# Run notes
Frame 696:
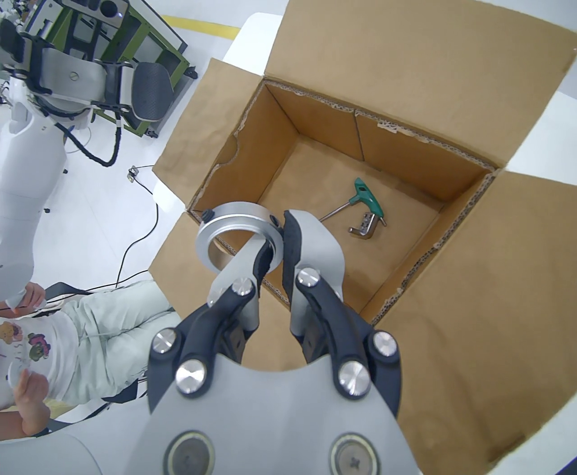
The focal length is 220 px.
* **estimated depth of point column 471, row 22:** 6.3 in
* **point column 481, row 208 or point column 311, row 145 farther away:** point column 311, row 145
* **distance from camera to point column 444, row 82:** 7.1 in
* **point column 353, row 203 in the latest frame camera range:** 14.3 in
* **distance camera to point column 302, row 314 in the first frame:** 3.2 in
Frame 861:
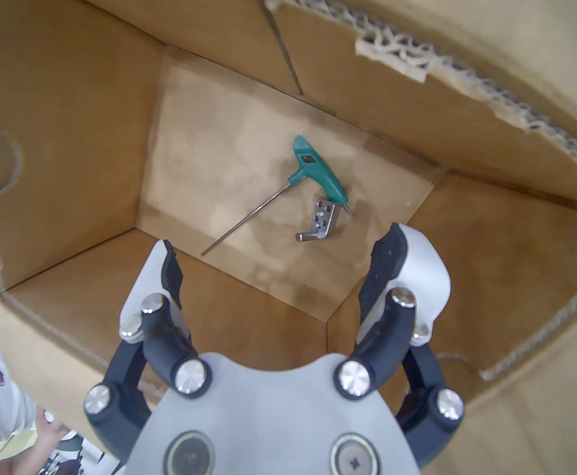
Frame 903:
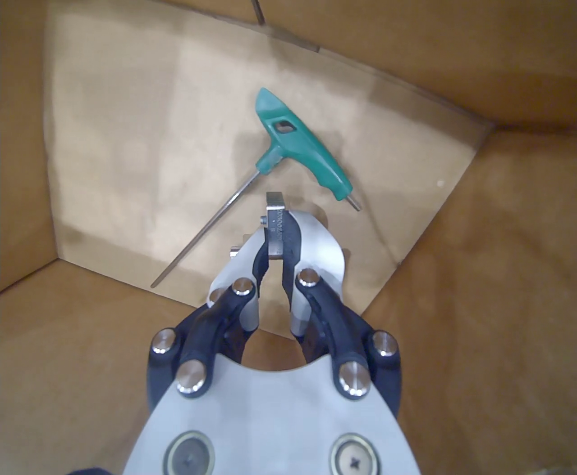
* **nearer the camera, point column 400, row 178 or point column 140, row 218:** point column 400, row 178
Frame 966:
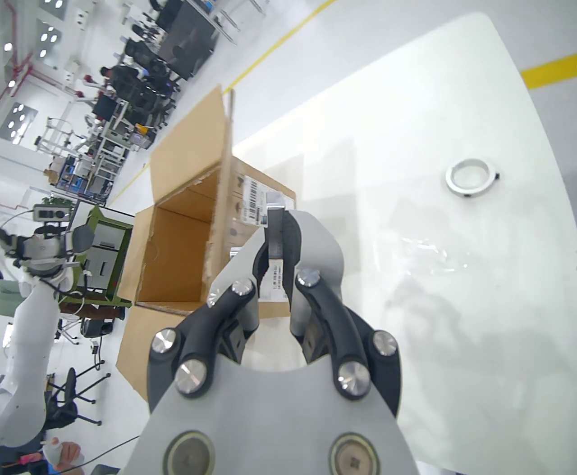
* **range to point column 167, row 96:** 150.8 in
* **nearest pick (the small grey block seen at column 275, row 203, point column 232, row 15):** the small grey block seen at column 275, row 203
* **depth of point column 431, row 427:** 8.3 in
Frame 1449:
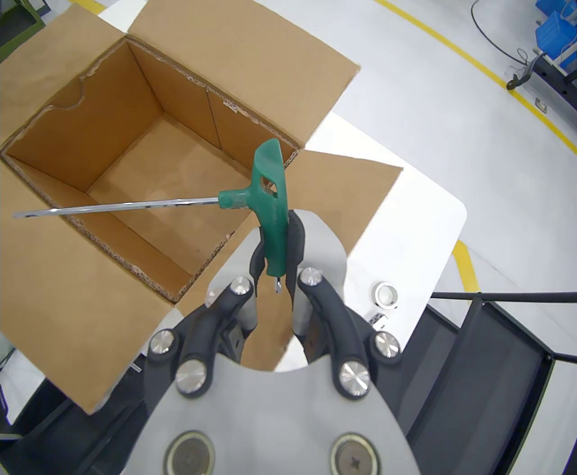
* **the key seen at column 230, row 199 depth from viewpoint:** 4.5 in
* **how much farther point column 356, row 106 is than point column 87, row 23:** 37.0 in
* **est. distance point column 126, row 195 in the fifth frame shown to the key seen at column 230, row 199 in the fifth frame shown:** 14.5 in
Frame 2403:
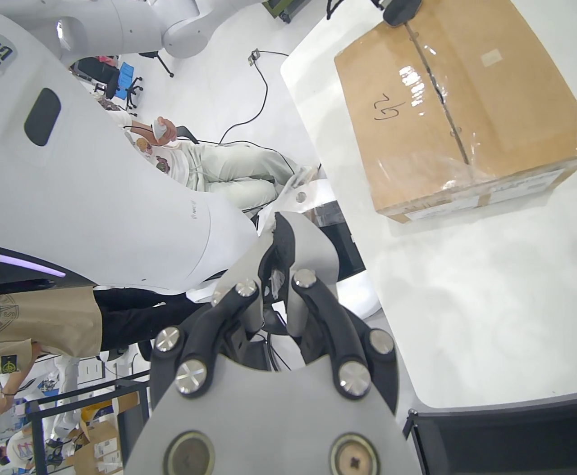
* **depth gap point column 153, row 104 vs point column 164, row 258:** 108.4 in
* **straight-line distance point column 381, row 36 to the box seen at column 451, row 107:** 7.2 in
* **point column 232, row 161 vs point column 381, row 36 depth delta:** 24.8 in
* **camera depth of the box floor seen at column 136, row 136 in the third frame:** 5.4 in
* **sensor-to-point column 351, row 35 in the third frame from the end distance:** 50.7 in
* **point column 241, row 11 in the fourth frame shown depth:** 113.8 in
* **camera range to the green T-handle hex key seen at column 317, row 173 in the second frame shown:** 7.8 in
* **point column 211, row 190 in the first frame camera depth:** 13.5 in
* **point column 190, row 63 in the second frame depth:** 7.7 in
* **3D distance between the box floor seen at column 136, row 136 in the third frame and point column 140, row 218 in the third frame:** 2.4 in
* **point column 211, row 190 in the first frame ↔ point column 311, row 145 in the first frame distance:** 8.3 in
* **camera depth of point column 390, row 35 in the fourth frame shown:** 42.9 in
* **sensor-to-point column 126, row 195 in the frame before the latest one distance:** 14.9 in
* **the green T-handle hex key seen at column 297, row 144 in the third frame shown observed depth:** 4.7 in
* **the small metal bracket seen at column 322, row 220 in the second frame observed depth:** 8.3 in
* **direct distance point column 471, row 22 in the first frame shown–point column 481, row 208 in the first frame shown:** 6.4 in
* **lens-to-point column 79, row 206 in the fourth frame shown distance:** 70.1 in
